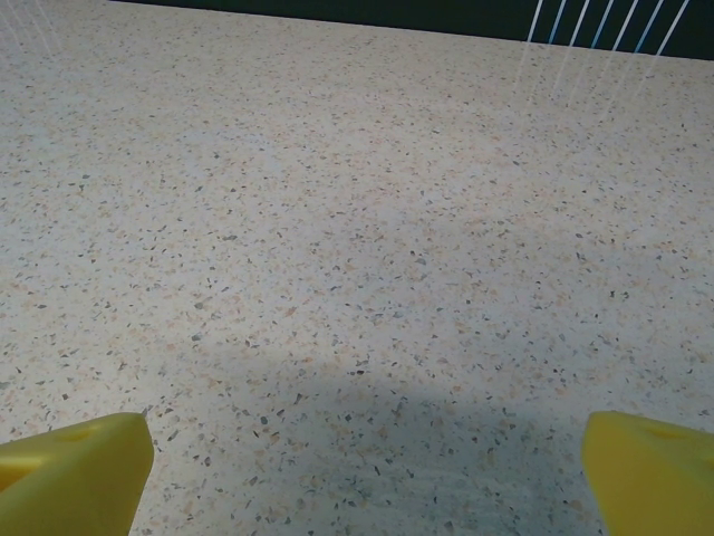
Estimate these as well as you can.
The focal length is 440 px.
From the viewpoint, the point at (5, 228) is farther than the point at (285, 366) by approximately 48mm.
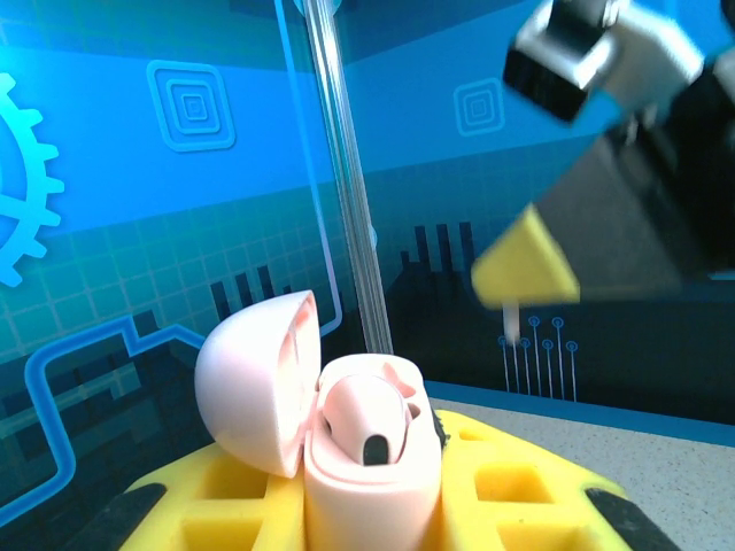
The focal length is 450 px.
From the viewpoint, the point at (626, 29) is farther than the point at (298, 359) by approximately 94mm.
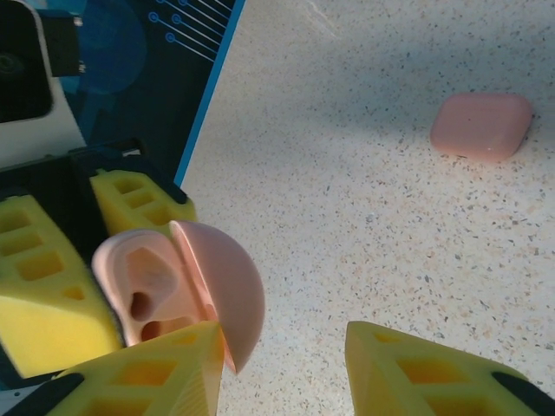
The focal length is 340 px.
From the viewpoint, the point at (181, 84) is farther than the point at (159, 276) by approximately 593mm.
